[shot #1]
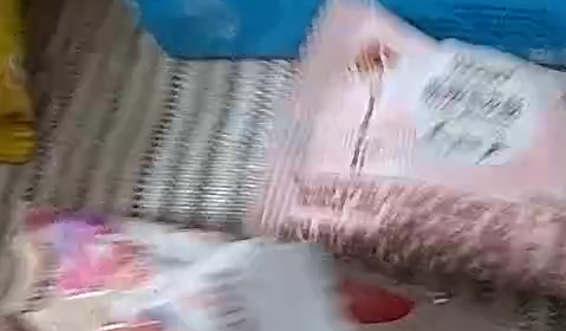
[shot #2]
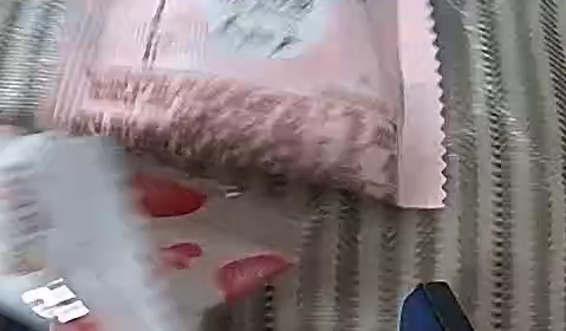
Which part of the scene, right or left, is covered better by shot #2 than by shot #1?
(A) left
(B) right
B
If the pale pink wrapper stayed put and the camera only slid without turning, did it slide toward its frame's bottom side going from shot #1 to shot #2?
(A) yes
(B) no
A
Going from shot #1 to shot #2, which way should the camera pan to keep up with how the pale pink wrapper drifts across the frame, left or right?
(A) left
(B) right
A
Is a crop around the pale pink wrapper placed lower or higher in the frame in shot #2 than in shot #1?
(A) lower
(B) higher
B
